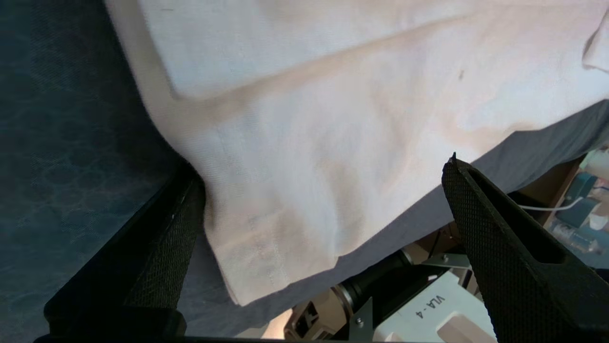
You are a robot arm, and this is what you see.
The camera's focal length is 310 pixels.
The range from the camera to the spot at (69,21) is 7.2 cm.
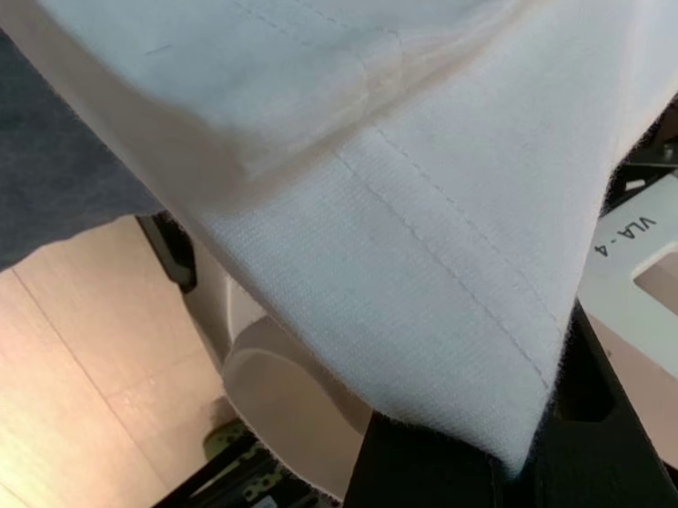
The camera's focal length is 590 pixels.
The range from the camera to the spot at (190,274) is 71.6 cm.
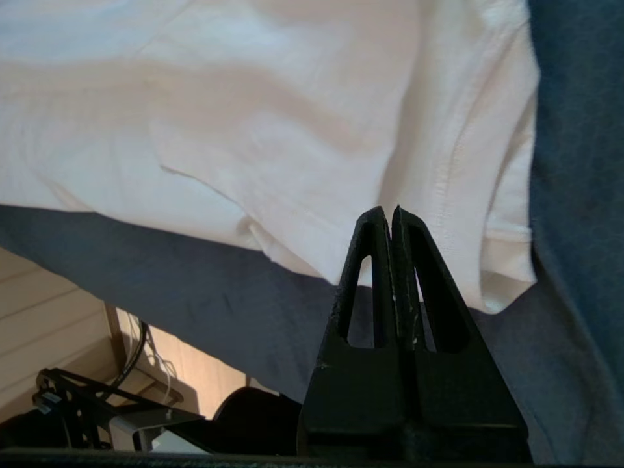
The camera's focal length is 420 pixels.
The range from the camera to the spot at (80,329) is 165.1 cm.
